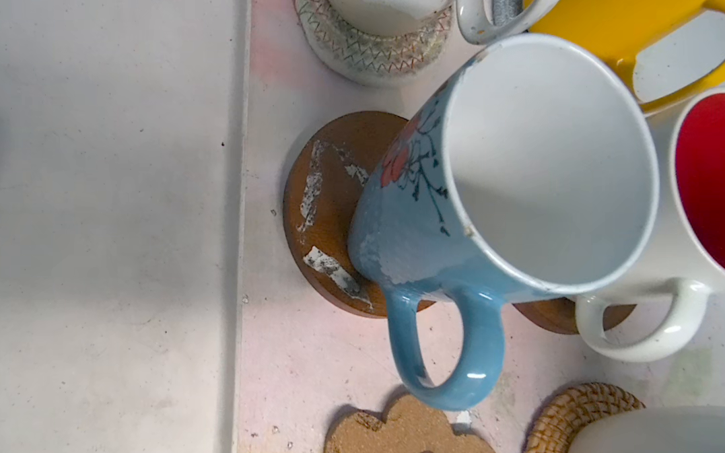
The 3D distance between the spot at (143, 24) and the spot at (488, 402) comes to 27.6 cm.
The nearer to the camera, of the spot at (487, 366) and the spot at (143, 24), is the spot at (487, 366).
Seen from the camera, the spot at (462, 250) lies at a depth of 15.6 cm.
The spot at (425, 284) has a depth from the camera of 18.9 cm.
The distance of the spot at (724, 351) from the spot at (487, 366) is about 28.1 cm.
Of the spot at (724, 351) and the spot at (488, 402), the more remote from the camera is the spot at (724, 351).
From the lens, the spot at (275, 46) is about 27.0 cm away.
The direct distance between the spot at (275, 46) and the spot at (462, 250) works out to 17.5 cm.
